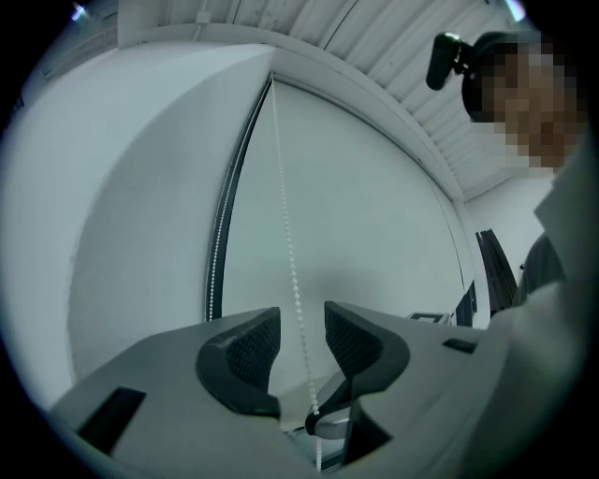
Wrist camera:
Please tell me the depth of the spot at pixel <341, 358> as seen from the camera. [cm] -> Around 6.9 centimetres.
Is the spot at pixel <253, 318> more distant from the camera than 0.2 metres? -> No.
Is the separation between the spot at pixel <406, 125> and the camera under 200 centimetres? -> Yes.
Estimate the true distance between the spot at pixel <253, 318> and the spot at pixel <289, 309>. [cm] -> Around 14.9 centimetres.
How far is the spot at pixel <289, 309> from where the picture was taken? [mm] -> Around 208 millimetres.
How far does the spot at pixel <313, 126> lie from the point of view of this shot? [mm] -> Around 454 millimetres.
